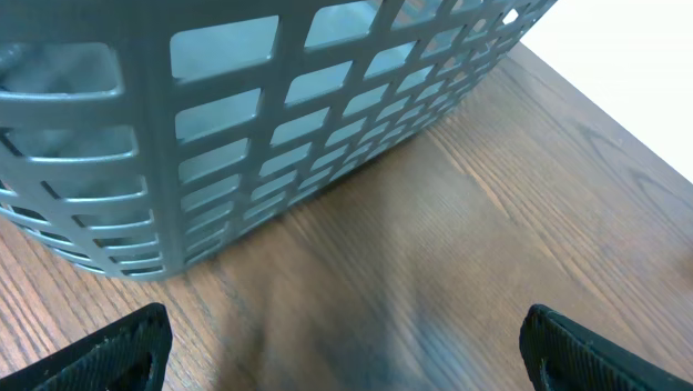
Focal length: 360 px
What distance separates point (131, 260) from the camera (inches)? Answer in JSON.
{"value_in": 6.2}
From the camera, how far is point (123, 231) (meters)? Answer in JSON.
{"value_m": 0.128}
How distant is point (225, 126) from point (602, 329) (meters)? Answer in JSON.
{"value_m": 0.365}
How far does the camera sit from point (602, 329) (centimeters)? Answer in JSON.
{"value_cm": 31.6}
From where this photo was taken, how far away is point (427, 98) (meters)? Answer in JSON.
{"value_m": 0.232}
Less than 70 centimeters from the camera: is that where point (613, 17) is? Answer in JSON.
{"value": true}
